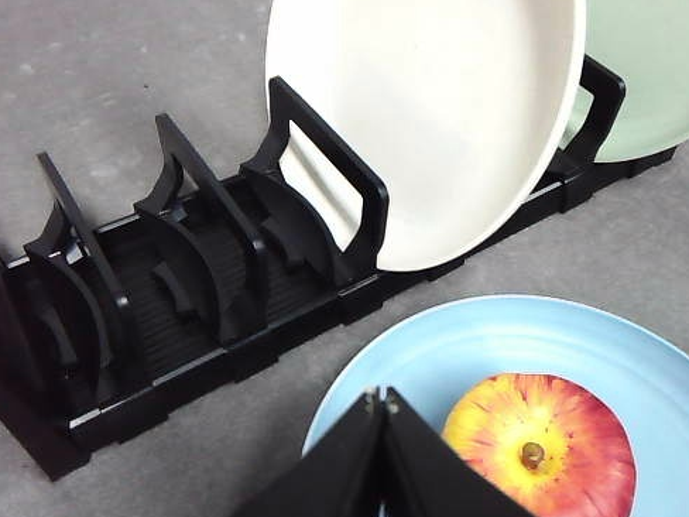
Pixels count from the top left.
What's the camera's distance to the point at (335, 154)? About 0.319 m.
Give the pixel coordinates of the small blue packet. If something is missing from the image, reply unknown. unknown
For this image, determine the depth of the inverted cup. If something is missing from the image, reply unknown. unknown
Estimate the distance between the camera and the point at (267, 389). 0.314 m, roughly.
Point to the apple. If something is missing from the image, reply unknown. (540, 452)
